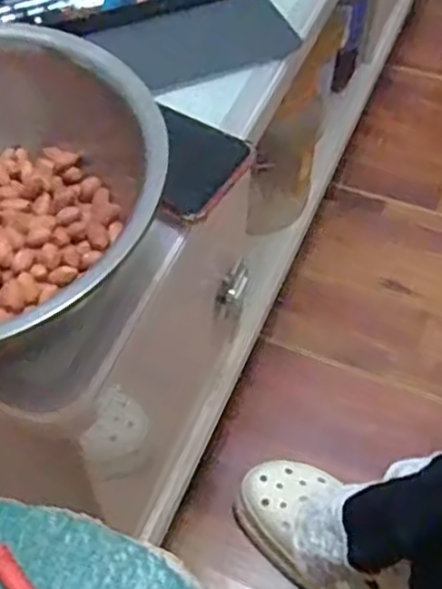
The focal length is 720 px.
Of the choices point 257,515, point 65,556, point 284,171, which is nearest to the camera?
point 65,556

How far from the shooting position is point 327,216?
3.494 feet

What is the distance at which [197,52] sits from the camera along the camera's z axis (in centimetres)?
59.2

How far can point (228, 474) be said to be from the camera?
2.715 ft

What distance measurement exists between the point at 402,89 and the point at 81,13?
32.59 inches

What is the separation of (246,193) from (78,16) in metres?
0.346

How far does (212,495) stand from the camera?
0.807 meters

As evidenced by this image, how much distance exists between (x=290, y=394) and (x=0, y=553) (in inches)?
23.19

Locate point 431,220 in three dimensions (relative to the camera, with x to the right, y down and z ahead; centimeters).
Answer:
(30.0, -10.6, 107.8)

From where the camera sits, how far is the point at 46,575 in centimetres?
33.5

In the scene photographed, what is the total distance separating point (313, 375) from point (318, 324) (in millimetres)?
78

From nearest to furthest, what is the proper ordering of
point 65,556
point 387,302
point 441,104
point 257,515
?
point 65,556
point 257,515
point 387,302
point 441,104

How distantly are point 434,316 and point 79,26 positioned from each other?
613 millimetres

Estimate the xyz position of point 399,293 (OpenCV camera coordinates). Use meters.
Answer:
(0.237, 0.000, 0.996)

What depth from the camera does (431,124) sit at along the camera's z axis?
3.936ft

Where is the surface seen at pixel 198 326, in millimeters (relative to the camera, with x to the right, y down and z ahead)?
(-29, 39, 882)

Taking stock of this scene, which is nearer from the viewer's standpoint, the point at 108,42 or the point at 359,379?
the point at 108,42

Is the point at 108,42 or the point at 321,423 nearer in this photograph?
the point at 108,42

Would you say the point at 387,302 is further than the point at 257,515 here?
Yes

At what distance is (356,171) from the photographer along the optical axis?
3.716ft

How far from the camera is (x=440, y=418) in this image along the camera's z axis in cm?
88.0

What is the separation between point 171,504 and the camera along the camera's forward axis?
0.758 meters

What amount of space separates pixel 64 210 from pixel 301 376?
1.791 ft
